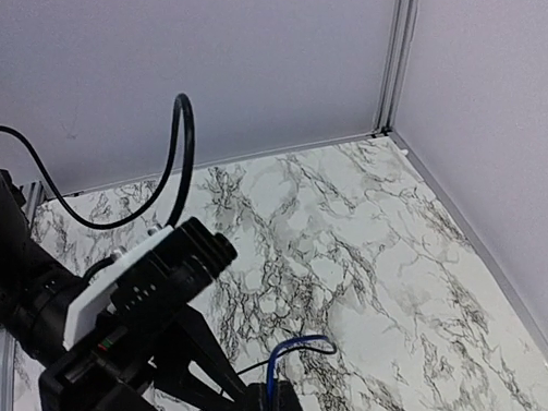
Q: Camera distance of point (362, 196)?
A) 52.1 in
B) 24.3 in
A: B
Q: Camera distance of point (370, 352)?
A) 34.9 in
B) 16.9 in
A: B
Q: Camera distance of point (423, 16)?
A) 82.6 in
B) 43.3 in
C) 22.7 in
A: C
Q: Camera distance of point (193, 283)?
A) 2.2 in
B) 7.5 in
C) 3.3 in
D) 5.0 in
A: D
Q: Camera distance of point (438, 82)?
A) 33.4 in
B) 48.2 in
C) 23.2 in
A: C
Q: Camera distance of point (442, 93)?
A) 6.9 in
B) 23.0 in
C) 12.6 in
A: B
